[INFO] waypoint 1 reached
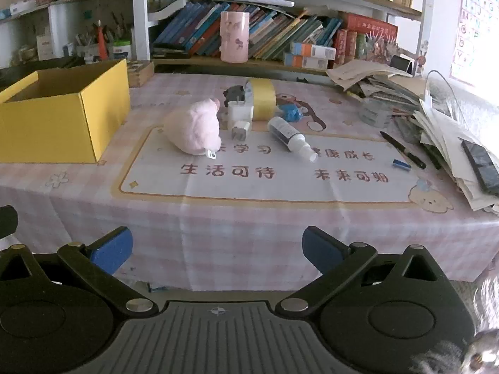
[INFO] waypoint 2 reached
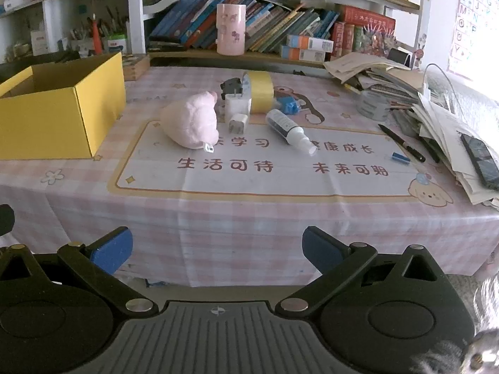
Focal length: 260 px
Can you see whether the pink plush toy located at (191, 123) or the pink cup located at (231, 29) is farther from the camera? The pink cup.
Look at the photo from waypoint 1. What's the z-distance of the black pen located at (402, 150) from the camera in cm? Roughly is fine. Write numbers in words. Forty-three centimetres.
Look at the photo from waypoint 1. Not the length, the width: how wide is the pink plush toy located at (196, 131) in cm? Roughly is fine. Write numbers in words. Nine centimetres.
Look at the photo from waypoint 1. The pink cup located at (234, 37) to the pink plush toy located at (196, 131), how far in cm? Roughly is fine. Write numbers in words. Forty-eight centimetres.
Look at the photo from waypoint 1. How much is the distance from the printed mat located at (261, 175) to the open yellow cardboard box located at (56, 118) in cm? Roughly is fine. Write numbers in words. Thirty-one centimetres.
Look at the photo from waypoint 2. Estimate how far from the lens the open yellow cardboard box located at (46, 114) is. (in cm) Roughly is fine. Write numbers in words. Thirty-two centimetres.
